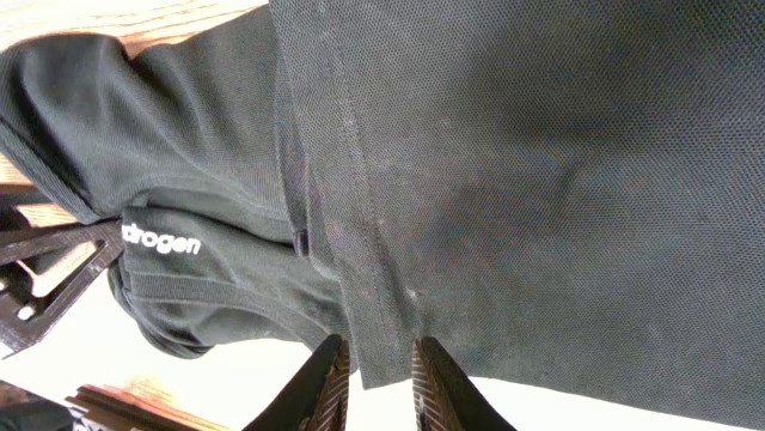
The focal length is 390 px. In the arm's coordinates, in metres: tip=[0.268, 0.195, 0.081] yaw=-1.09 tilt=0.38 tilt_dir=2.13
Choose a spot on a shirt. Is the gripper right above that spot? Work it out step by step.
Shirt: at (502, 180)
Going straight down, the gripper lands at: (449, 222)
Gap right in the picture ≈ 0.019 m
Gap up in the picture ≈ 0.021 m
Picture right, in the arm's axes = (cos(yaw), sin(yaw)) = (cos(-1.09), sin(-1.09)) = (0.462, -0.887)
Picture up, in the arm's axes = (-sin(yaw), cos(yaw)) = (0.887, 0.462)
Move = gap right × picture right + gap up × picture up = 0.019 × (0.462, -0.887) + 0.021 × (0.887, 0.462) = (0.027, -0.007) m
Target = tip + move = (0.268, 0.195) + (0.027, -0.007) = (0.295, 0.188) m
Distance to move = √(0.027² + (-0.007)²) = 0.028 m
Lined up (within 0.02 m)? 0.028 ≥ 0.02, so no
